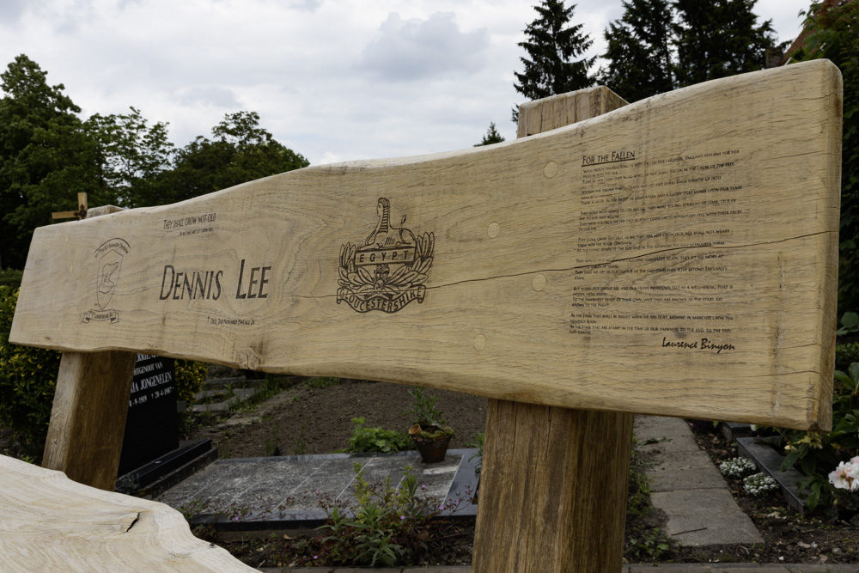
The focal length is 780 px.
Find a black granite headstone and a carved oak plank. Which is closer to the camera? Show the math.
Black granite headstone: pixel (150, 413), depth ≈ 388.8 cm
Carved oak plank: pixel (504, 265), depth ≈ 131.5 cm
Compare the depths: 131.5 < 388.8
Closer to the camera: carved oak plank
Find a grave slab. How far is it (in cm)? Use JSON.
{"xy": [312, 483], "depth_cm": 351.2}
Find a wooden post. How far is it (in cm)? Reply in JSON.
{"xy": [91, 411], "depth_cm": 204.7}
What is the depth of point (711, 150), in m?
1.196
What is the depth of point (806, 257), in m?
1.132
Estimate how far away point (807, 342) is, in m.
1.123
